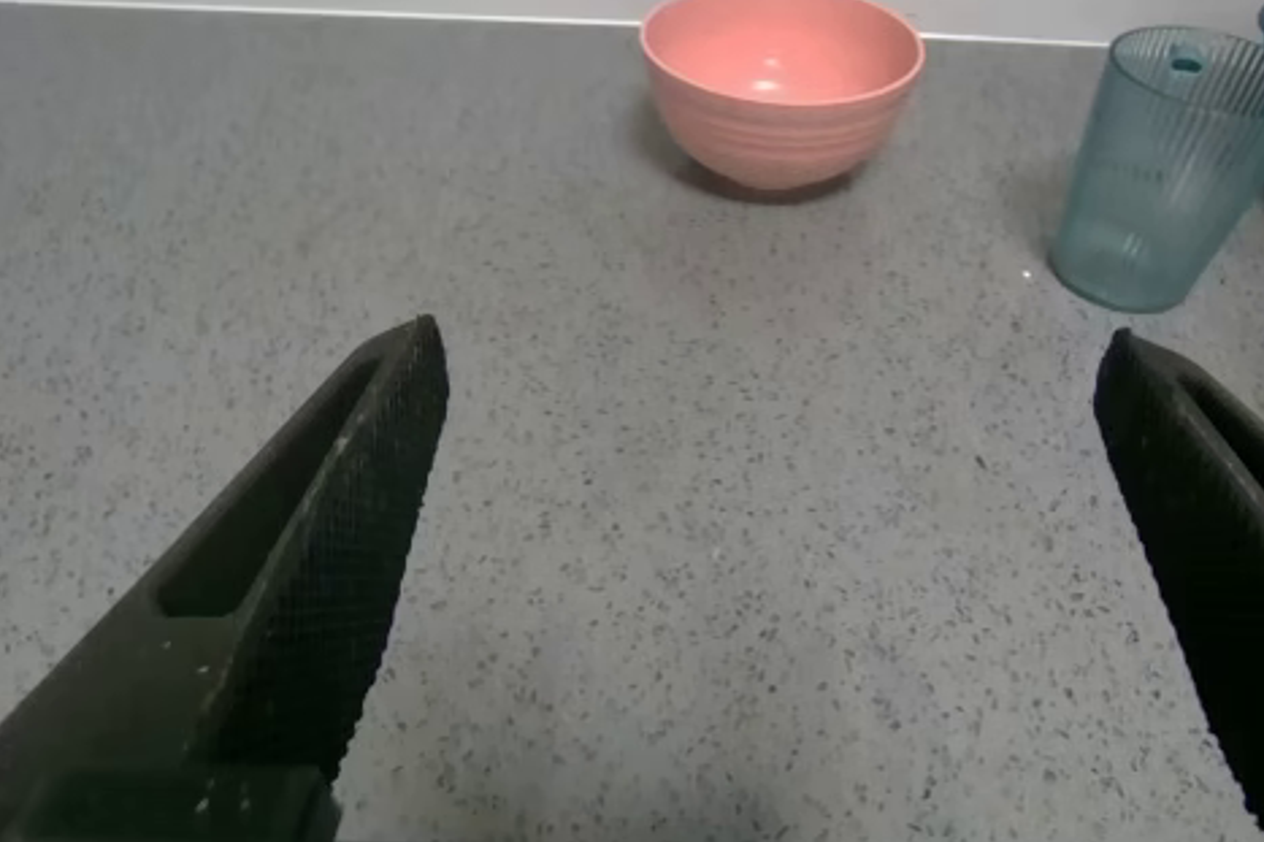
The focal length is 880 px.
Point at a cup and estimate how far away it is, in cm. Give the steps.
Position in the image: (1173, 163)
Opposite edges: (1140, 312), (1227, 33)
Size in the image = √((1227 − 1140)² + (312 − 33)²) = 292 px
Physical size ≈ 13.1 cm
Distance from the camera = focal length × physical size / size in the image = 880 × 13.1 / 292 = 39.5 cm
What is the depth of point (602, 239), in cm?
44.8
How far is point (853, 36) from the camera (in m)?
0.501
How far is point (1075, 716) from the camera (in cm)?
27.5
